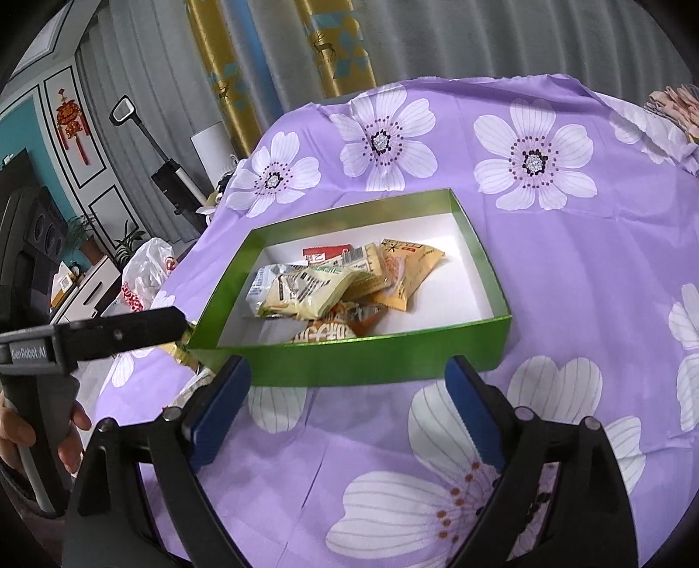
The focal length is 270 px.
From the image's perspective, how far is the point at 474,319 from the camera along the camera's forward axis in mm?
231

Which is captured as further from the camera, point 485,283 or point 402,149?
point 402,149

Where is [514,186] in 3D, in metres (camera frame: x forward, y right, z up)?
(0.374, 0.279, 0.169)

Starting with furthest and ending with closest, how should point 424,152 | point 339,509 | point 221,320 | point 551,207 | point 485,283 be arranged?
point 424,152
point 551,207
point 221,320
point 485,283
point 339,509

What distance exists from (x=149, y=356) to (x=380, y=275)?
358mm

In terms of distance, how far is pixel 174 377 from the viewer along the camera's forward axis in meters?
0.273

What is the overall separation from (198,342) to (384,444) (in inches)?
7.42

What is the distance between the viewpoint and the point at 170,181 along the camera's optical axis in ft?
3.371

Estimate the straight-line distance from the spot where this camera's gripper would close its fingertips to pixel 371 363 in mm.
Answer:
64

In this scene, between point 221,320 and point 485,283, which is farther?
point 221,320

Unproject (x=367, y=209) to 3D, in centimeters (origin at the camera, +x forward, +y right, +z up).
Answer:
(31.5, 2.0, 9.2)

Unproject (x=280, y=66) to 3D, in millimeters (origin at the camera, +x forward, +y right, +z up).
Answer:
(730, -267, 824)

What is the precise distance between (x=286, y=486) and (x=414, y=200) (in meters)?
0.318

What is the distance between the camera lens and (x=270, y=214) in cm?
51.9

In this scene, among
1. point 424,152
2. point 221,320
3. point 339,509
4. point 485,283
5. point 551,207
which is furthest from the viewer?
point 424,152

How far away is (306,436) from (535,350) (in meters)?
0.209

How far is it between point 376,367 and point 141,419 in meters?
0.307

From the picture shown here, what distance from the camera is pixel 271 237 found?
353 mm

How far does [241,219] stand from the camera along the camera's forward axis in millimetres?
545

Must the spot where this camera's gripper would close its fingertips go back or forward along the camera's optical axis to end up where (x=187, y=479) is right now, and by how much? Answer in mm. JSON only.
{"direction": "back", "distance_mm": 86}

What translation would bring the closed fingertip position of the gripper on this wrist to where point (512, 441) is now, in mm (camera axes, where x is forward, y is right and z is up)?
(-71, 46, -10)

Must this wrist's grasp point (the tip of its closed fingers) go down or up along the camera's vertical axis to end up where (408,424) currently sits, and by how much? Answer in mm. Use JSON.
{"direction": "down", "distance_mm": 69}

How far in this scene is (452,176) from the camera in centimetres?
44.1

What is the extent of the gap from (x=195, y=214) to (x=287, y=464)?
4.542ft

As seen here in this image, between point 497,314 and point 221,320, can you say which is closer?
point 497,314

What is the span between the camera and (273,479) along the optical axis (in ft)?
0.547

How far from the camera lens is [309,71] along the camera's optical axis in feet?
2.550
